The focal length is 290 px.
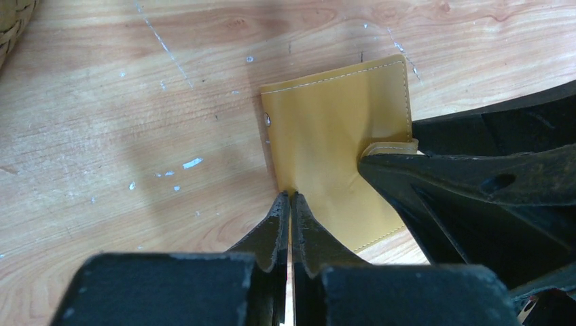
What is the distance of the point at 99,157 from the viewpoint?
116 mm

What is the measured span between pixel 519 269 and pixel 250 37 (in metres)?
0.135

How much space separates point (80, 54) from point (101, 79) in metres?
0.010

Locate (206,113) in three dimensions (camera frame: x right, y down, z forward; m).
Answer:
(-0.039, -0.024, 0.131)

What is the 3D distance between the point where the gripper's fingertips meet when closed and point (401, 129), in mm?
71

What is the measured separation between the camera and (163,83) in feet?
0.395

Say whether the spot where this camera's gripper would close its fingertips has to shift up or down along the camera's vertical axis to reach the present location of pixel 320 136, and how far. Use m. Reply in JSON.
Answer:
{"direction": "up", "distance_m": 0.032}

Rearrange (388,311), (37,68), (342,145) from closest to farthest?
(388,311), (37,68), (342,145)

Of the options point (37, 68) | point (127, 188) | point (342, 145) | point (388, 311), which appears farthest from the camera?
point (342, 145)

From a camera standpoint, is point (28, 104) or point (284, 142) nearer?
point (28, 104)

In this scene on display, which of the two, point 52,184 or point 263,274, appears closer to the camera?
point 263,274

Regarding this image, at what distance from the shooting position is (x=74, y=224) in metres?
0.117

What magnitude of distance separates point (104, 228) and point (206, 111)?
0.214 ft

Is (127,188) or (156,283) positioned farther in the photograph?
(127,188)

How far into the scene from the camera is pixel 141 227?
129 millimetres

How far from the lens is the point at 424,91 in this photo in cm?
18.9

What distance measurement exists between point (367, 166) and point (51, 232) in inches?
5.43

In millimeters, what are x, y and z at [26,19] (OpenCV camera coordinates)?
(-86, -47, 94)

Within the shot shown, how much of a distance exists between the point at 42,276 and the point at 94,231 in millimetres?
25

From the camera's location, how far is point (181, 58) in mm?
121

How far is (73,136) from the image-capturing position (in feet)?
0.364

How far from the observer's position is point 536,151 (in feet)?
0.372

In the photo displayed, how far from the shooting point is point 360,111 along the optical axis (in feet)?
0.483

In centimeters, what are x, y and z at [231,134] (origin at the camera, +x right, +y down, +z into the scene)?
(-2.9, -1.5, 13.8)

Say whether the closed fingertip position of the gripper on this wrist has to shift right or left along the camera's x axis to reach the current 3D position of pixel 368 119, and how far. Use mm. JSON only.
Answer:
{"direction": "right", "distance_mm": 40}

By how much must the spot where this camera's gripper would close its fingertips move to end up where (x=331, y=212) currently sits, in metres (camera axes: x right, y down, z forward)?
(0.023, 0.009, 0.014)

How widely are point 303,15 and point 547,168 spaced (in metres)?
0.116
